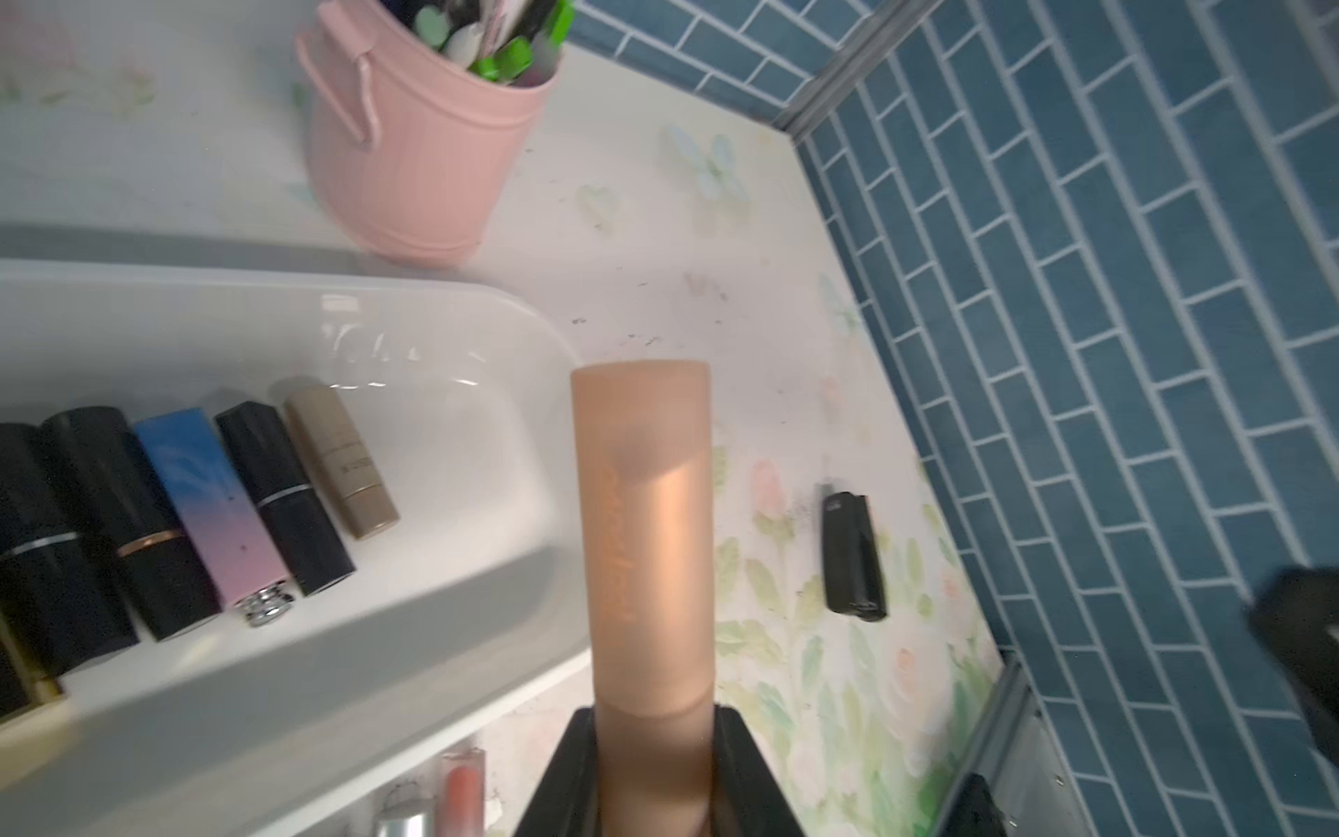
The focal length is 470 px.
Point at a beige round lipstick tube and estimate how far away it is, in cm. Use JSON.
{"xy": [639, 405], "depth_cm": 6.7}
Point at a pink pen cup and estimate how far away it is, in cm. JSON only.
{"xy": [415, 137], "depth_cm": 19.7}
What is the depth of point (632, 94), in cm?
43.3
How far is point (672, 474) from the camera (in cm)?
6.9
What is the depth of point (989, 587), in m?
0.61
